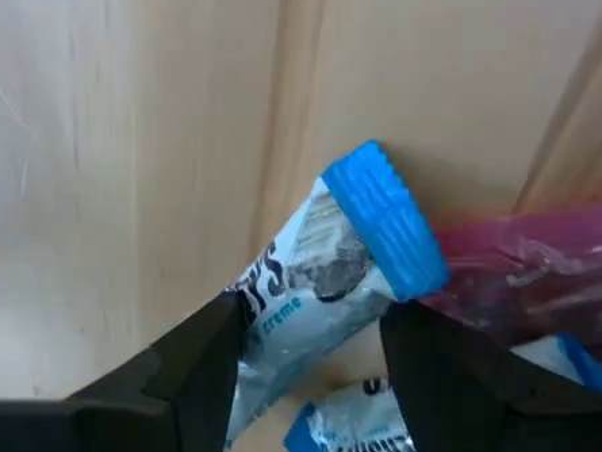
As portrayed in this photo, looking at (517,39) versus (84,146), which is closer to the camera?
(517,39)

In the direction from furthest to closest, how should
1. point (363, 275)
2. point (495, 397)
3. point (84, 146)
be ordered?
point (84, 146)
point (363, 275)
point (495, 397)

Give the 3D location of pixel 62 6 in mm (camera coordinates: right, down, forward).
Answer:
(-53, -49, 94)

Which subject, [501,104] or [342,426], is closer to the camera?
[501,104]

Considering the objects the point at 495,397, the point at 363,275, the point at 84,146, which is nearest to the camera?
the point at 495,397

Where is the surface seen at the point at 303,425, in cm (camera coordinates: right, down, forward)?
(0.1, 5.7, 12.4)

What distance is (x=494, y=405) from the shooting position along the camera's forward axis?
0.204 ft

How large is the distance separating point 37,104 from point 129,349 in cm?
7.8

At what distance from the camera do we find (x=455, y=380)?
72 mm

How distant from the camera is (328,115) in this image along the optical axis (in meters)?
0.096

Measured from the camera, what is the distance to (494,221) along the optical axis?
100mm

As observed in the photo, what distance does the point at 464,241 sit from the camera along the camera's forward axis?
10.1 cm

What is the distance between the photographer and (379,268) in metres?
0.083

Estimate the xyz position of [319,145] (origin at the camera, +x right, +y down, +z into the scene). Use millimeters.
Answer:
(4, -18, 99)

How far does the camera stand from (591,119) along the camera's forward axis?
89mm

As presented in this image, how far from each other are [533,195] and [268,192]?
5.8cm

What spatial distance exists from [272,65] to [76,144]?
0.180 feet

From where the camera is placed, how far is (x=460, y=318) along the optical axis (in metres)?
0.107

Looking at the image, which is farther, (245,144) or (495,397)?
(245,144)

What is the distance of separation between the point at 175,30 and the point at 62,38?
0.091ft

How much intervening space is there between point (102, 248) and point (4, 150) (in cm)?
3.6

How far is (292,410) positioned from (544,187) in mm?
93

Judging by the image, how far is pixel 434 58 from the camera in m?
0.088
